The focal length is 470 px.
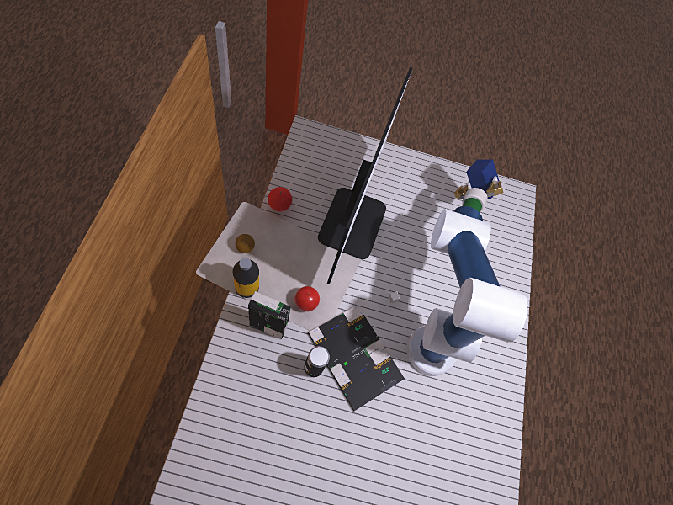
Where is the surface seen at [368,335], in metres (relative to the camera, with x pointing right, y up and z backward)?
(0.089, -0.233, -1.322)

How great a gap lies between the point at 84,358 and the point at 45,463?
0.886 feet

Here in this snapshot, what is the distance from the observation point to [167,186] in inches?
58.64

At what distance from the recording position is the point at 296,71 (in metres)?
2.31

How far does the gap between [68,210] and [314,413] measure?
1.81 metres

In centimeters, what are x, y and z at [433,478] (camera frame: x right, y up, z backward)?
(24.7, -57.5, -119.7)

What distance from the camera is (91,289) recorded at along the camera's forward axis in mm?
1175

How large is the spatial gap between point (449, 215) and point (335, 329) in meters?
0.45

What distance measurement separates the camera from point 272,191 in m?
1.42

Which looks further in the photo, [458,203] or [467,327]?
[458,203]

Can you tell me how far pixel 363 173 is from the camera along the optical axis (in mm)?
1225

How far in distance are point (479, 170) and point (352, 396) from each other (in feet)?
2.32

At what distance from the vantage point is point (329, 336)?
1.30m

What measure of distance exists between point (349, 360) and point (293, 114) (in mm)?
1687

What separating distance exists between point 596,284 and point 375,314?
5.954 ft

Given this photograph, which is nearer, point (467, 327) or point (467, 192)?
point (467, 327)

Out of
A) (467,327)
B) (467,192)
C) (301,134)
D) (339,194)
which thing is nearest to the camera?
(467,327)

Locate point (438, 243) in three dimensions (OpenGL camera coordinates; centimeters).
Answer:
(25.1, 2.2, -115.7)

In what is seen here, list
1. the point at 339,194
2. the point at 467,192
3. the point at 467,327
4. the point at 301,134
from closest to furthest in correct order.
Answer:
the point at 467,327
the point at 467,192
the point at 339,194
the point at 301,134

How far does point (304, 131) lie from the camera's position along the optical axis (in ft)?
5.29

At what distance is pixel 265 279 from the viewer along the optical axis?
1.36 m

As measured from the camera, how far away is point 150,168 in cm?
131.9
